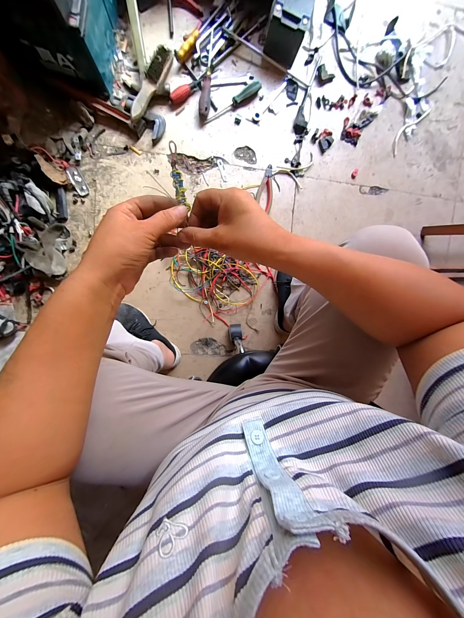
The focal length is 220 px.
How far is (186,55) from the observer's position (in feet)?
2.014

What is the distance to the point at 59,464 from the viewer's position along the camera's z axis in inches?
8.01

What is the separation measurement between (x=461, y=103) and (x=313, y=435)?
119.6cm

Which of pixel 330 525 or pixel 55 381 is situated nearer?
pixel 330 525

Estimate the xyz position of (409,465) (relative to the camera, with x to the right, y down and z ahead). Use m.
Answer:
(0.127, 0.112, 0.157)

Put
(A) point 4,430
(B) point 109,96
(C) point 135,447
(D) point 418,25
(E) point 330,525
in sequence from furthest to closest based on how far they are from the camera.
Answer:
(D) point 418,25, (B) point 109,96, (C) point 135,447, (A) point 4,430, (E) point 330,525

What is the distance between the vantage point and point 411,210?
76.8 centimetres

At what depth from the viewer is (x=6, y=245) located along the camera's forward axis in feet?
1.841

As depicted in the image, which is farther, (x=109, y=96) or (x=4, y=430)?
(x=109, y=96)

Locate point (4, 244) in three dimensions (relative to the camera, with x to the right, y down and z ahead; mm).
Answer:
(-575, -164, 558)

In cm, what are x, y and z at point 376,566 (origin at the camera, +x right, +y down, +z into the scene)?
(8.2, 14.7, 12.5)

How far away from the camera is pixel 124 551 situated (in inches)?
6.16

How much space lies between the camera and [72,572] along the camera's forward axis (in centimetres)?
15.3

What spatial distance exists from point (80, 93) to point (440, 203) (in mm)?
1155

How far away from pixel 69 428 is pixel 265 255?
25.9 cm

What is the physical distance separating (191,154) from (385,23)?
2.392ft

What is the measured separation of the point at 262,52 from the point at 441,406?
96.3 centimetres

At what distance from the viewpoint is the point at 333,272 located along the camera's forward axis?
0.232 m

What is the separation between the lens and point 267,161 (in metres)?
0.687

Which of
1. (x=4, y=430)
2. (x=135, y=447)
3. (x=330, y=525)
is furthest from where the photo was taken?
(x=135, y=447)

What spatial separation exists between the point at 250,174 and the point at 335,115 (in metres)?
0.335

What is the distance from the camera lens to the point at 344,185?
729mm

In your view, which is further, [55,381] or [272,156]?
[272,156]
